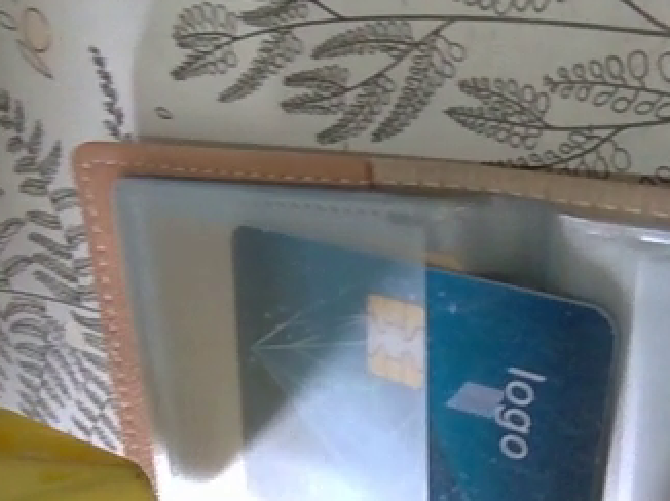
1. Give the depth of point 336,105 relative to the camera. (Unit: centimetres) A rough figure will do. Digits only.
11
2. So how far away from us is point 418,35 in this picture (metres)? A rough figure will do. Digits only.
0.10
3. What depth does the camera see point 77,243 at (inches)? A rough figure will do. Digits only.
6
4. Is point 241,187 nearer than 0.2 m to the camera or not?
yes
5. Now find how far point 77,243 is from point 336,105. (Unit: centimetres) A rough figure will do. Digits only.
7
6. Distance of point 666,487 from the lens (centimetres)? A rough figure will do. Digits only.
9
